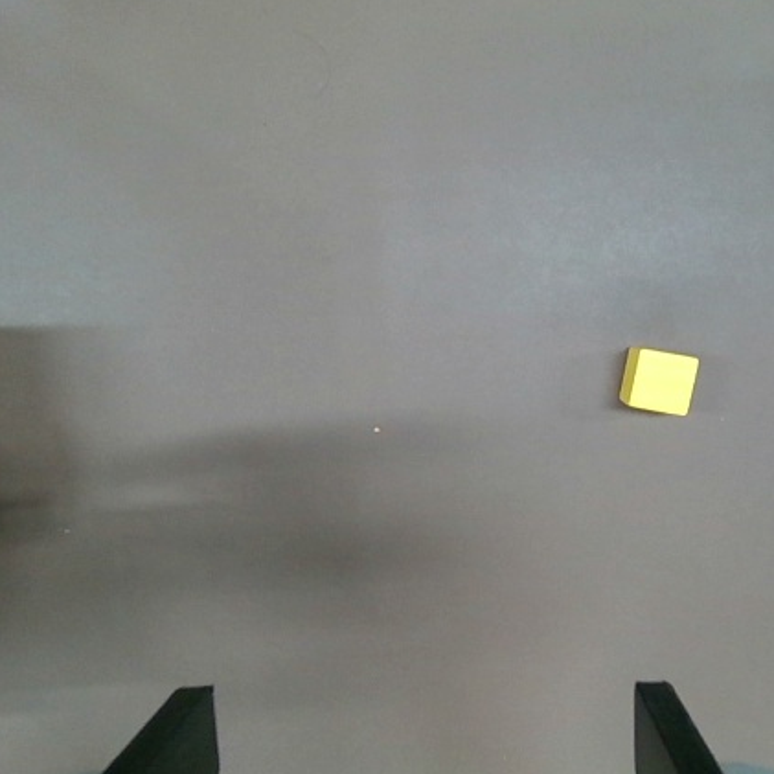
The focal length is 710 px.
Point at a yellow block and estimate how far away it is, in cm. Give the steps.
Pixel: (659, 379)
Opposite edges: (624, 374), (692, 388)
Size in pixels = √((692 - 624)² + (388 - 374)²) = 69 px
Physical size ≈ 5.8 cm
Distance from the camera = focal length × physical size / size in pixels = 710 × 5.8 / 69 = 59.7 cm
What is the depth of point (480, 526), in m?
0.662
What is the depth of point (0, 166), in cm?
61.9
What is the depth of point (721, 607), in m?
0.668
